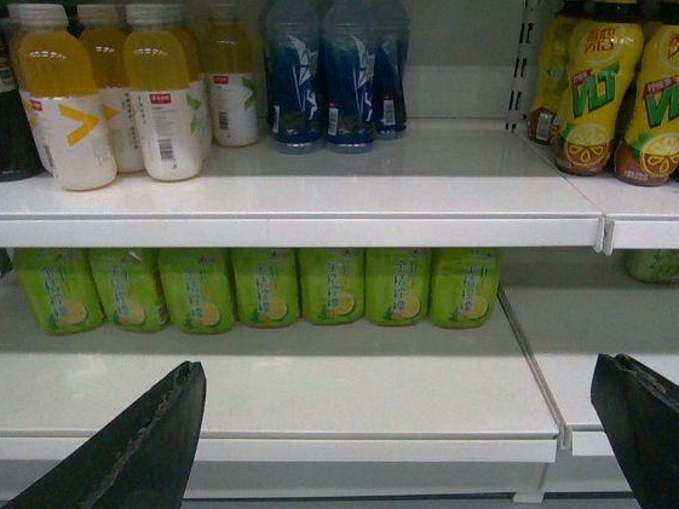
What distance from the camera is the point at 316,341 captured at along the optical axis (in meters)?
0.716

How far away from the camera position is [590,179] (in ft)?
1.889

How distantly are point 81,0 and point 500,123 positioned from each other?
2.066ft

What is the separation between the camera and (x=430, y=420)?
1.938ft

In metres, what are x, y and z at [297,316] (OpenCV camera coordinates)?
(-0.065, 0.095, 0.748)

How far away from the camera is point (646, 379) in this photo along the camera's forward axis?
88mm

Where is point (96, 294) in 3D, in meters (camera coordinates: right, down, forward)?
(-0.362, 0.060, 0.727)

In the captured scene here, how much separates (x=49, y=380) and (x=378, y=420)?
0.448 metres

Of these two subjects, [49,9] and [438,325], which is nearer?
[49,9]

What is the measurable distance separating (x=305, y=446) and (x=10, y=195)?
441 millimetres

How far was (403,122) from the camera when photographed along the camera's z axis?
728 mm

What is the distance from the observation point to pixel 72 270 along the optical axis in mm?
693

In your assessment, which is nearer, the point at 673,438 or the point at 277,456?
the point at 673,438

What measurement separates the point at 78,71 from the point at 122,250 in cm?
24.6

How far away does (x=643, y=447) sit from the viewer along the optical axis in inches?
3.28

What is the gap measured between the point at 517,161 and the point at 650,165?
155 millimetres

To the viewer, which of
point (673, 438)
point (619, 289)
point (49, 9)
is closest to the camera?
point (673, 438)

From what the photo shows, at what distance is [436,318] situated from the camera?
732mm

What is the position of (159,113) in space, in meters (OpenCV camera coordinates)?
(-0.195, -0.153, 0.530)

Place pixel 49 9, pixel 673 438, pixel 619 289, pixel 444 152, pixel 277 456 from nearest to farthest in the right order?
pixel 673 438
pixel 49 9
pixel 277 456
pixel 444 152
pixel 619 289

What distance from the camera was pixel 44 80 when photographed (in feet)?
1.622

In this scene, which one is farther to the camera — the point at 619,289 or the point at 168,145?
the point at 619,289

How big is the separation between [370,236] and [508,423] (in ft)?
0.988
